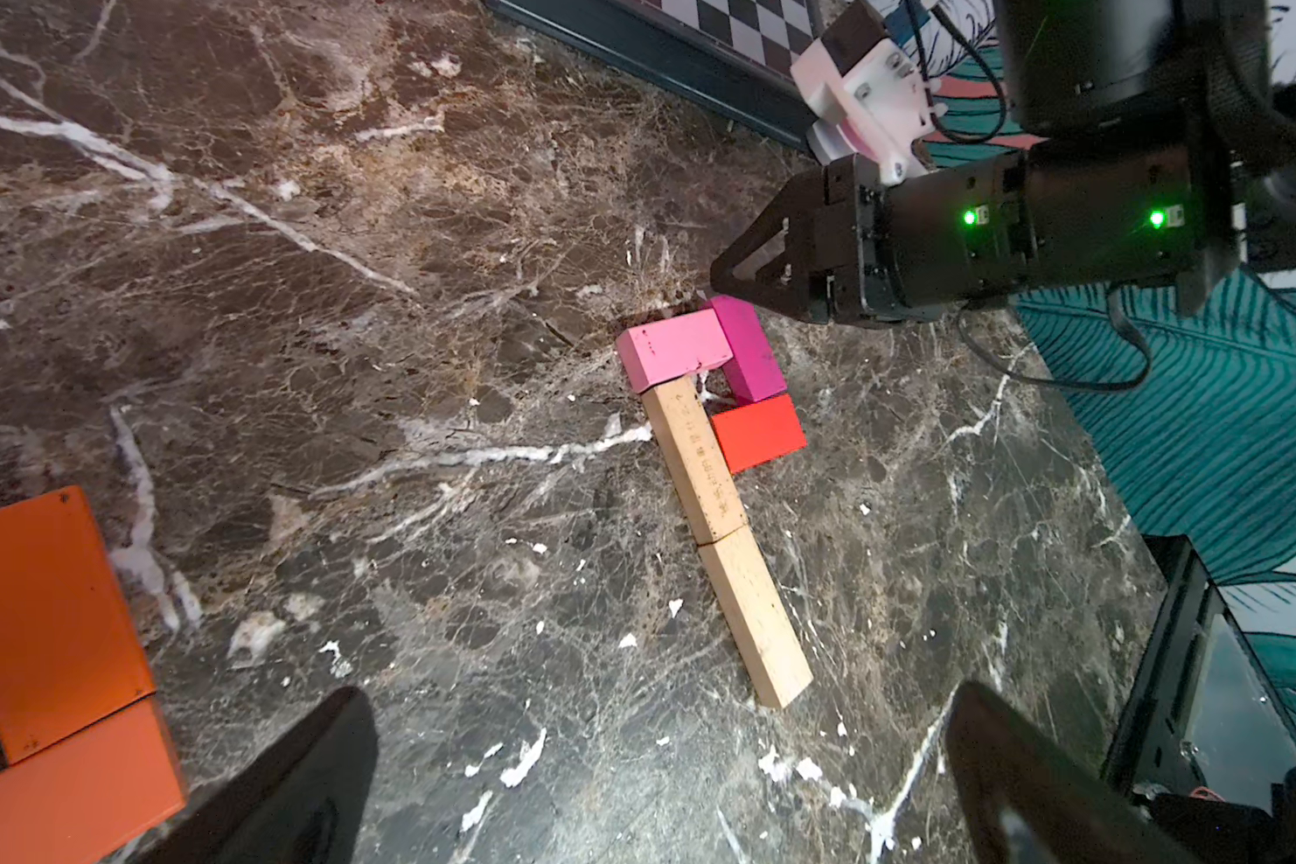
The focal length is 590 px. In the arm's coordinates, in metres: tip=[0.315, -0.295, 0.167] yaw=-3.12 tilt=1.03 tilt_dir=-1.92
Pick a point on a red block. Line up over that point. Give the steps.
Red block: at (757, 431)
Spot straight below the gripper: (438, 703)
Gap right in the picture ≈ 0.142 m
Gap up in the picture ≈ 0.120 m
Picture right, in the arm's axes = (cos(yaw), sin(yaw)) = (cos(-3.12), sin(-3.12)) = (-1.000, -0.022)
Picture up, in the arm's axes = (-sin(yaw), cos(yaw)) = (0.022, -1.000)
Move = gap right · picture right + gap up · picture up = 0.142 · (-1.000, -0.022) + 0.120 · (0.022, -1.000) = (-0.139, -0.123) m
Goal = tip + move = (0.315, -0.295) + (-0.139, -0.123) = (0.176, -0.418) m
Distance to move = √((-0.139)² + (-0.123)²) = 0.186 m
Lined up to begin with (within 0.02 m)? 0.186 ≥ 0.02, so no
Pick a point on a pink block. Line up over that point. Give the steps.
Pink block: at (670, 349)
Spot straight below the gripper: (438, 703)
Gap right in the picture ≈ 0.088 m
Gap up in the picture ≈ 0.152 m
Picture right, in the arm's axes = (cos(yaw), sin(yaw)) = (cos(-3.12), sin(-3.12)) = (-1.000, -0.022)
Picture up, in the arm's axes = (-sin(yaw), cos(yaw)) = (0.022, -1.000)
Move = gap right · picture right + gap up · picture up = 0.088 · (-1.000, -0.022) + 0.152 · (0.022, -1.000) = (-0.085, -0.154) m
Goal = tip + move = (0.315, -0.295) + (-0.085, -0.154) = (0.230, -0.449) m
Distance to move = √((-0.085)² + (-0.154)²) = 0.176 m
Lined up to begin with (within 0.02 m)? 0.176 ≥ 0.02, so no
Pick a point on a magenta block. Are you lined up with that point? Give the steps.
Magenta block: at (749, 349)
Spot straight below the gripper: (438, 703)
Gap right in the picture ≈ 0.141 m
Gap up in the picture ≈ 0.166 m
Picture right, in the arm's axes = (cos(yaw), sin(yaw)) = (cos(-3.12), sin(-3.12)) = (-1.000, -0.022)
Picture up, in the arm's axes = (-sin(yaw), cos(yaw)) = (0.022, -1.000)
Move = gap right · picture right + gap up · picture up = 0.141 · (-1.000, -0.022) + 0.166 · (0.022, -1.000) = (-0.137, -0.169) m
Goal = tip + move = (0.315, -0.295) + (-0.137, -0.169) = (0.178, -0.464) m
Distance to move = √((-0.137)² + (-0.169)²) = 0.218 m
Lined up (within 0.02 m)? 0.218 ≥ 0.02, so no
